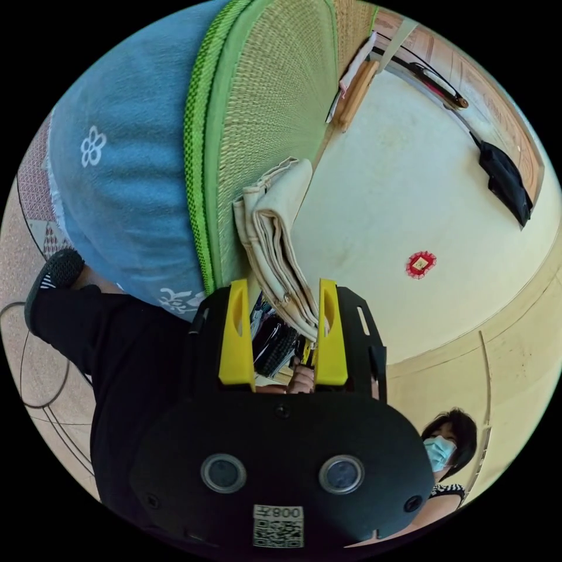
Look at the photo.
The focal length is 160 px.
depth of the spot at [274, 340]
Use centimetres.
about 122.3 cm
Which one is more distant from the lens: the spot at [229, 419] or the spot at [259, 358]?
the spot at [259, 358]
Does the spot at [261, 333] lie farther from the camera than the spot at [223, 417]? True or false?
true
